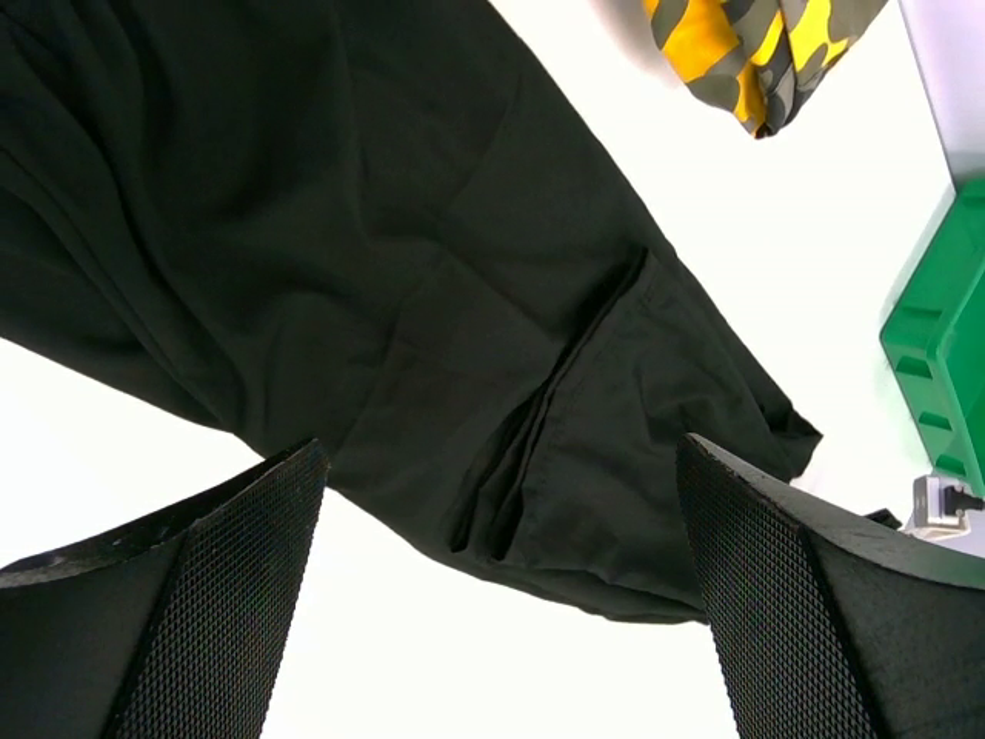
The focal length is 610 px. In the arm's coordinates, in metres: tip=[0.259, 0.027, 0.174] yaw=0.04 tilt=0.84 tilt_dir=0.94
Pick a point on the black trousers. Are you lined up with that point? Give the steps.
Black trousers: at (333, 222)
Where the gripper would land if it went straight down: (308, 346)
Gap right in the image ≈ 0.012 m
Gap up in the image ≈ 0.053 m
Image right, in the arm's axes = (cos(yaw), sin(yaw)) = (cos(0.04), sin(0.04)) = (0.999, 0.040)
Image up, in the arm's axes = (-sin(yaw), cos(yaw)) = (-0.040, 0.999)
Move = gap right · image right + gap up · image up = 0.012 · (0.999, 0.040) + 0.053 · (-0.040, 0.999) = (0.010, 0.053) m
New position = tip + move = (0.259, 0.027) + (0.010, 0.053) = (0.269, 0.080) m
Distance to move = √(0.010² + 0.053²) = 0.054 m
Lined up (within 0.02 m)? 0.054 ≥ 0.02, so no
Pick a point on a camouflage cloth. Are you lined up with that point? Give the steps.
Camouflage cloth: at (750, 57)
Where the gripper would land if it went straight down: (308, 346)
Gap right in the image ≈ 0.206 m
Gap up in the image ≈ 0.130 m
Image right, in the arm's axes = (cos(yaw), sin(yaw)) = (cos(0.04), sin(0.04)) = (0.999, 0.040)
Image up, in the arm's axes = (-sin(yaw), cos(yaw)) = (-0.040, 0.999)
Move = gap right · image right + gap up · image up = 0.206 · (0.999, 0.040) + 0.130 · (-0.040, 0.999) = (0.201, 0.138) m
New position = tip + move = (0.259, 0.027) + (0.201, 0.138) = (0.460, 0.165) m
Distance to move = √(0.201² + 0.138²) = 0.244 m
Lined up (within 0.02 m)? 0.244 ≥ 0.02, so no
